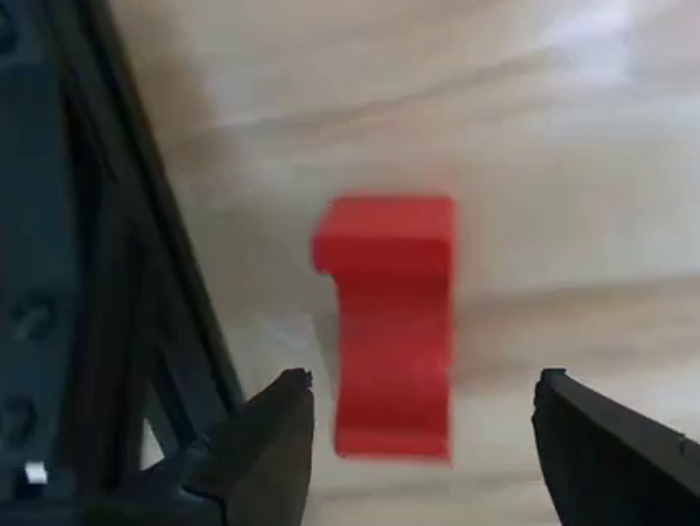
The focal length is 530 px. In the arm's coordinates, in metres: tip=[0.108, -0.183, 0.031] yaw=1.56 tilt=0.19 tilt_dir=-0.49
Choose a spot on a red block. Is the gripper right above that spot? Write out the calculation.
Red block: pixel (384, 237)
Going straight down, the gripper lands at: (426, 322)
Offset right in the picture ≈ -0.009 m
Offset up in the picture ≈ 0.028 m
Picture right, in the arm's axes = (cos(yaw), sin(yaw)) = (cos(1.56), sin(1.56)) = (0.011, 1.000)
Picture up, in the arm's axes = (-sin(yaw), cos(yaw)) = (-1.000, 0.011)
Move = offset right × picture right + offset up × picture up = -0.009 × (0.011, 1.000) + 0.028 × (-1.000, 0.011) = (-0.028, -0.009) m
Target = tip + move = (0.108, -0.183) + (-0.028, -0.009) = (0.080, -0.192) m
Distance to move = √((-0.028)² + (-0.009)²) = 0.029 m
Lined up (within 0.02 m)? 0.029 ≥ 0.02, so no
